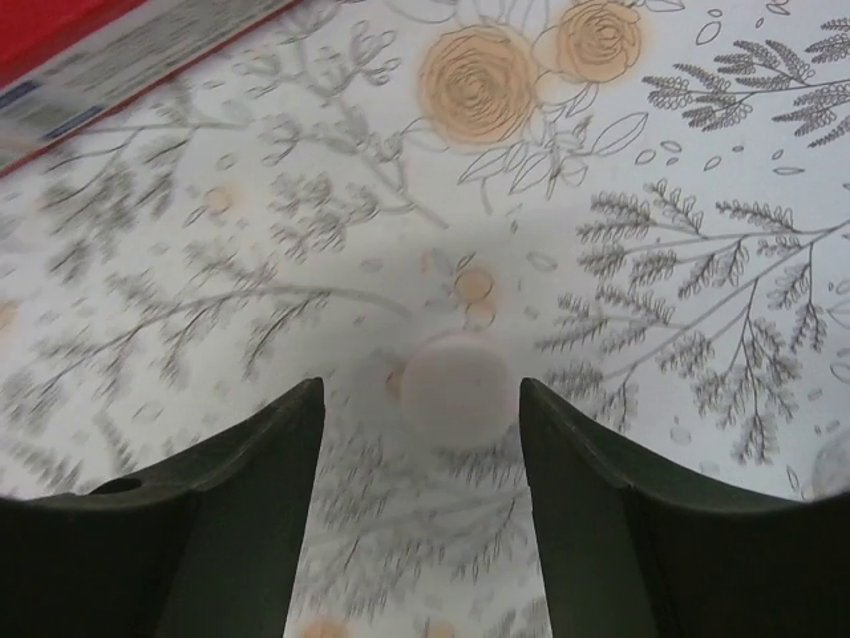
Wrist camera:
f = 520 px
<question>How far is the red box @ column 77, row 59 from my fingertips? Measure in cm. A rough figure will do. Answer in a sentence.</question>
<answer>The gap from the gripper tips to the red box @ column 77, row 59 is around 13 cm.</answer>
